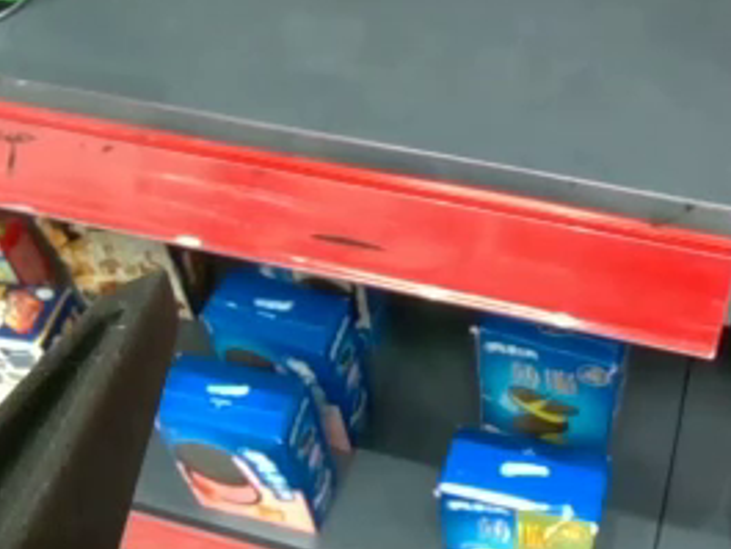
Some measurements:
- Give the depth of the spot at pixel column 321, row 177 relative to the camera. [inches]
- 11.8 in
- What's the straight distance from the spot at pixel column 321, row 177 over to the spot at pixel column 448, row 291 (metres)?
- 0.055 m
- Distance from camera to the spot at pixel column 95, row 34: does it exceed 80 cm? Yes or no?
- no
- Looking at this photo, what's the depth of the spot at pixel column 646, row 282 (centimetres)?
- 27.4 cm
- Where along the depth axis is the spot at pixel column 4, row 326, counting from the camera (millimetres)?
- 610 mm
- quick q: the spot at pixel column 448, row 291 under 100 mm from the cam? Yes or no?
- no
